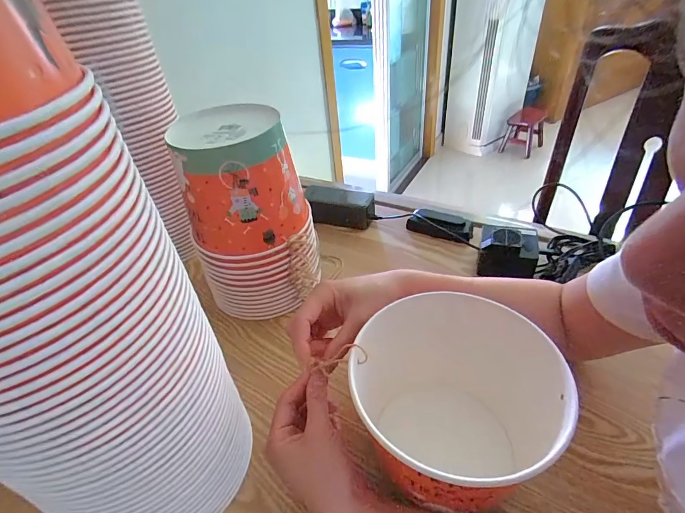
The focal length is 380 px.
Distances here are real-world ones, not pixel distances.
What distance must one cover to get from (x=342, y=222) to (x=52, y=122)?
0.53m

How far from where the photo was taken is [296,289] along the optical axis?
0.51 m

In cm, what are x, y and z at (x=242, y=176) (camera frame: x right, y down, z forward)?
(-10.7, -8.6, 40.2)

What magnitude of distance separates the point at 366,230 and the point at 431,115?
2.17 metres

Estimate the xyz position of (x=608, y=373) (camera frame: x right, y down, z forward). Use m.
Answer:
(0.288, 0.126, 0.406)

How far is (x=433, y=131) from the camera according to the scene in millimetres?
2591

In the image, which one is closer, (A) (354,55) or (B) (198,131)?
(B) (198,131)

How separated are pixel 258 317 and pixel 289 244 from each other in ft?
0.42

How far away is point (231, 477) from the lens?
348 millimetres

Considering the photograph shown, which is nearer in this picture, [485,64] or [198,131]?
[198,131]

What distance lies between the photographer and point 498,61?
2.49m

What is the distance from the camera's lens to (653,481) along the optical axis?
1.100ft

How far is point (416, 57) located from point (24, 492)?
2393 mm

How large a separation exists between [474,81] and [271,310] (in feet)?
8.46

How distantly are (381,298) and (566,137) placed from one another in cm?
98.4

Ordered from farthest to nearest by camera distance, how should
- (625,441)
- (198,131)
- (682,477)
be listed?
(198,131) > (625,441) > (682,477)

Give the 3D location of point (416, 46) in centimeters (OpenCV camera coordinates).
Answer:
(41.2, -117.7, 210.4)

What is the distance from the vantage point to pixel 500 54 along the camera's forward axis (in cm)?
247.4

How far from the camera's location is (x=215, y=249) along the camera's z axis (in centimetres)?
45.5

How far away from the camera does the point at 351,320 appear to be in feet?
1.13

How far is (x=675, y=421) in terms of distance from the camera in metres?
0.28

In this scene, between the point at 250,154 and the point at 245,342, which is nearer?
the point at 250,154

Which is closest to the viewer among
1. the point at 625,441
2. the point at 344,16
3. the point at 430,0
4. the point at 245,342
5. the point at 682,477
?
the point at 682,477
